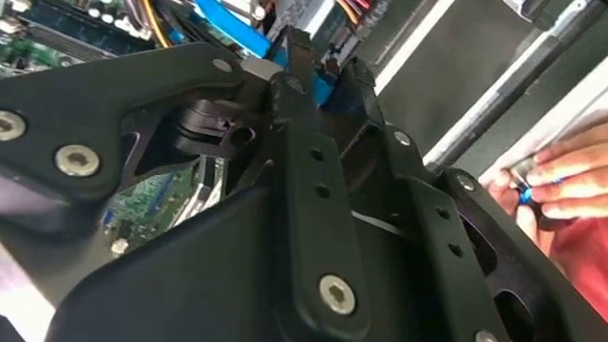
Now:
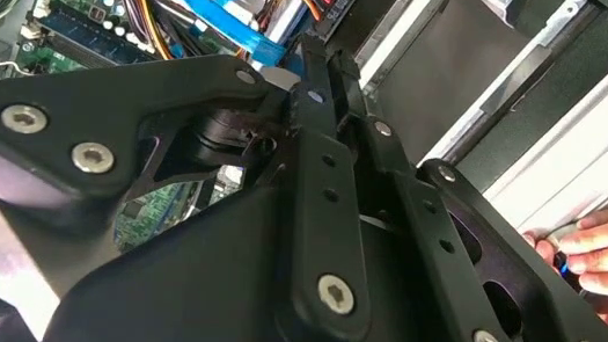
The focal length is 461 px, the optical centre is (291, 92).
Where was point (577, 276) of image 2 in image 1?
[537, 203]
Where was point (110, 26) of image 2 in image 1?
[97, 13]
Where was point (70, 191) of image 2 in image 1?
on the gripper
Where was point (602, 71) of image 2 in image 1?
[603, 55]
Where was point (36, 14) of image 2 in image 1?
[16, 8]
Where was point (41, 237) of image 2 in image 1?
on the gripper
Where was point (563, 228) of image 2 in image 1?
[523, 162]
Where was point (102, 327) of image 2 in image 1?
on the gripper
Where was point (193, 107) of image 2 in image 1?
on the gripper
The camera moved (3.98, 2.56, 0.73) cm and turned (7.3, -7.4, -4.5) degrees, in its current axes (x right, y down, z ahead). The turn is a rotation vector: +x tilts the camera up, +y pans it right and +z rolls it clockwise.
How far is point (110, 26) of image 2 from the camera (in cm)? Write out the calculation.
Match in image 1: (97, 13)
Lens distortion: small
With the camera's turn undone = (97, 13) rotated by (-7.3, 7.4, 4.5) degrees = (170, 63)
Disparity in x = 170 - 110 = 60 px
Pixels from centre = 170 - 291 = -121 px
Depth = (focal length * move right - pixels from centre * move ahead) / disparity = (461 * 3.98 - (-121) * 0.73) / 60 = (1834.78 - (-88.33)) / 60 = 1923.11 / 60 = 32.1 cm
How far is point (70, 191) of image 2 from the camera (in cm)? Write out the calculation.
Match in image 1: it moves with the camera, so can't triangulate
Depth ≈ 6.6 cm
